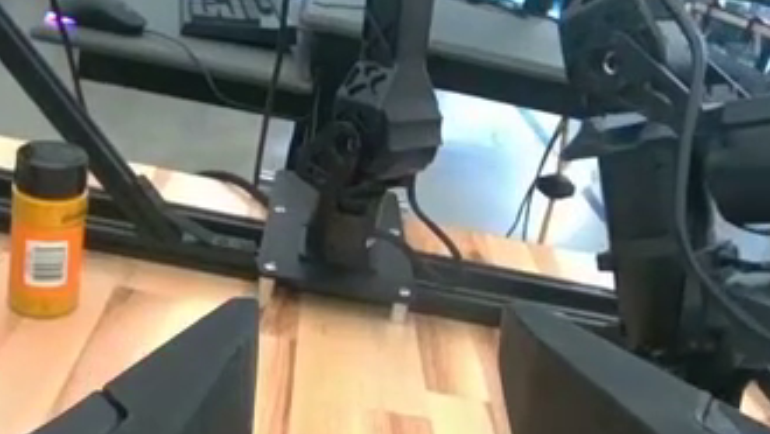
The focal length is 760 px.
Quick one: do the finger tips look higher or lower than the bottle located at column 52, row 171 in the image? lower
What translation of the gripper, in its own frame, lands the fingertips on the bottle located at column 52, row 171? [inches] left 7.1, then down 3.7, then forward 13.8
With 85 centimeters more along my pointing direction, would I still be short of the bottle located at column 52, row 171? no
